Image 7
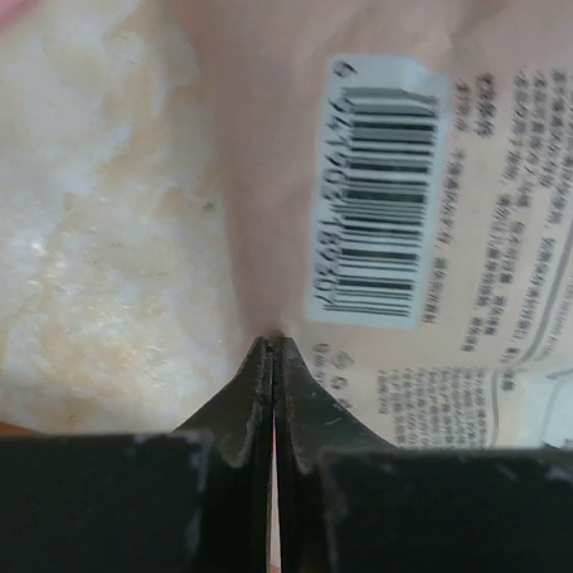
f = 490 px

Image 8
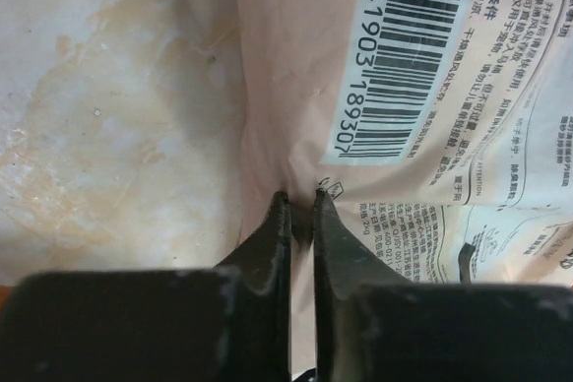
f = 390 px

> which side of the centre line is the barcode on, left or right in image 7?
right
